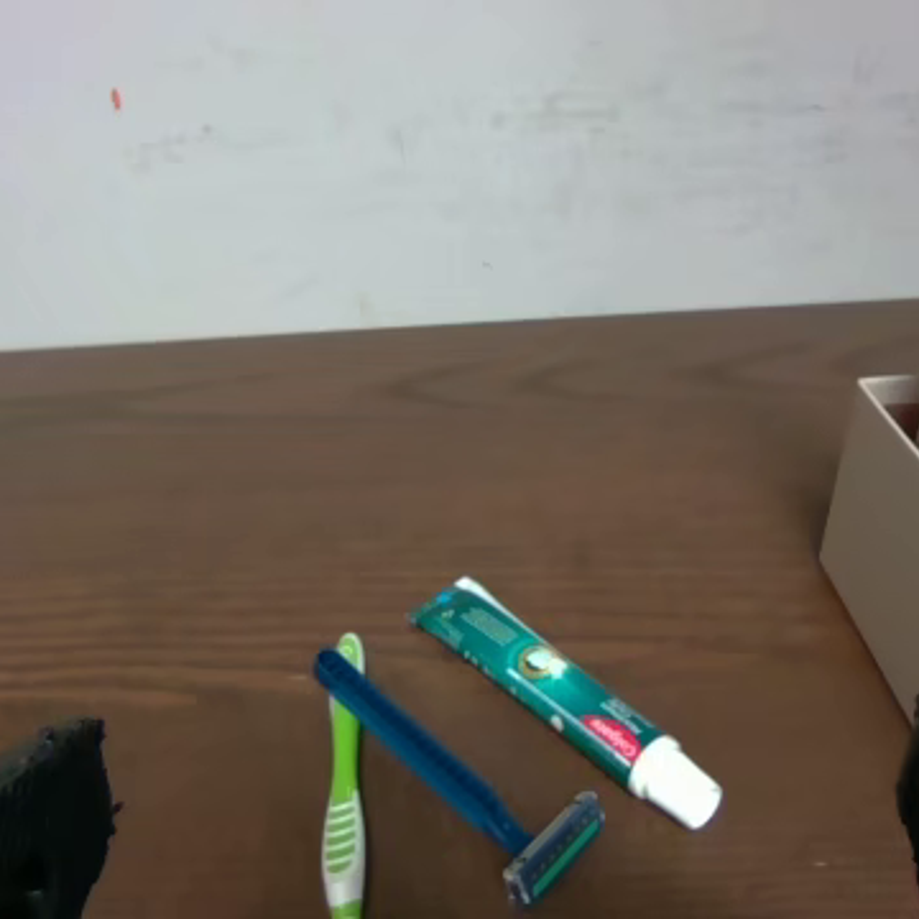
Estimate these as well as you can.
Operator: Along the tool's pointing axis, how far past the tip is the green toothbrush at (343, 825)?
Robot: 4.2 inches.
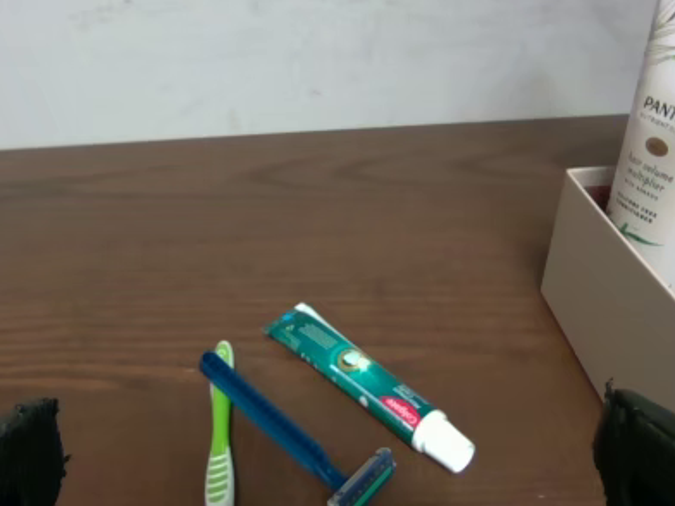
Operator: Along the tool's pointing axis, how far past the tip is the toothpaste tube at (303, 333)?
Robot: 7.8 inches.
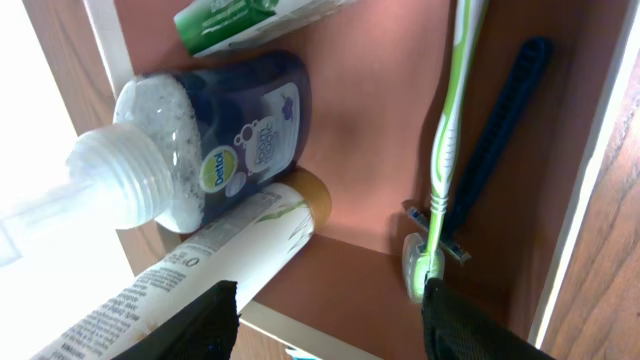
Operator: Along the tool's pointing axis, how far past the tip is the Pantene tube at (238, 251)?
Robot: 2.3 inches.
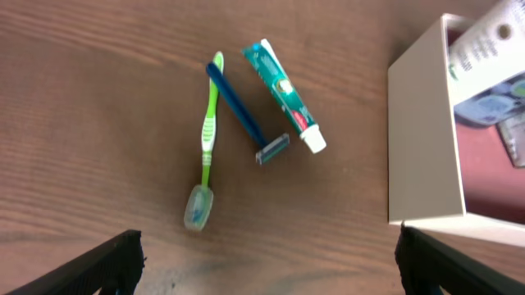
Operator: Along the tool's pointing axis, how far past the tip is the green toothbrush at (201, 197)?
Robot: 4.8 inches.
